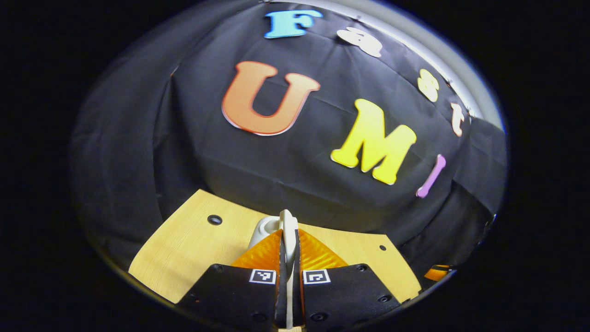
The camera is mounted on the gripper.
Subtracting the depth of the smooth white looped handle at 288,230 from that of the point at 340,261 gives -0.046 m.
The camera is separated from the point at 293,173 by 0.532 m.
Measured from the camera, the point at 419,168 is 0.557 m away.
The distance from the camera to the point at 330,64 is 0.410 m.
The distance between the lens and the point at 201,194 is 0.503 m.
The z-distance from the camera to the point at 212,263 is 0.266 m.
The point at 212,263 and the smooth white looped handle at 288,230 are 0.334 m apart.
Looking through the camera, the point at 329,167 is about 0.533 m away.
